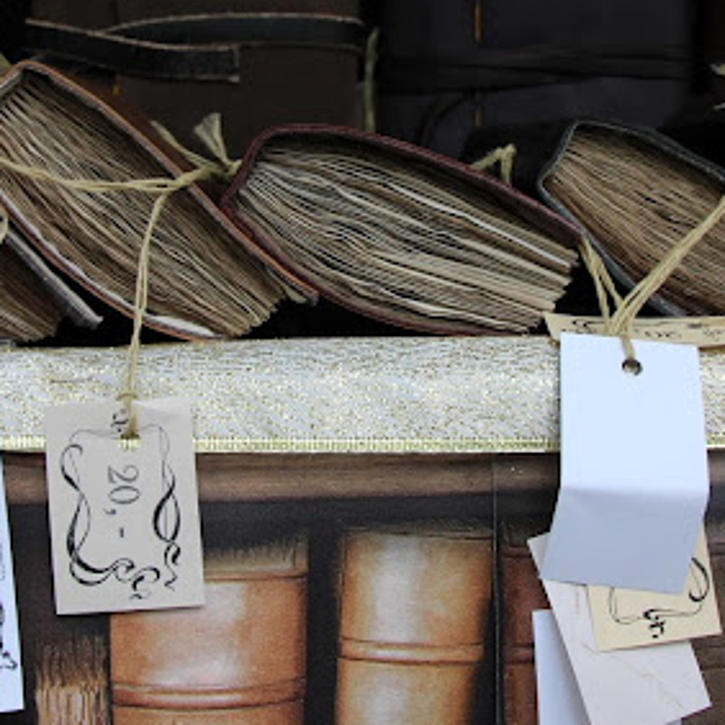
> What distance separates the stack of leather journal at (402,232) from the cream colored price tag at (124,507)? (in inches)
Somewhere around 5.2 in.
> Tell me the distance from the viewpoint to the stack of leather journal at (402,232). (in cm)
It's roughly 72.5 cm from the lens.
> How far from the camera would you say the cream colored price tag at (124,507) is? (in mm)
I'd estimate 677 mm.
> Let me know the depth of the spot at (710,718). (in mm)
Maybe 694 mm.
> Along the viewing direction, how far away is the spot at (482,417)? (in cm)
68.9 cm.
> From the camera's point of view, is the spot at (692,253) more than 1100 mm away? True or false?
False
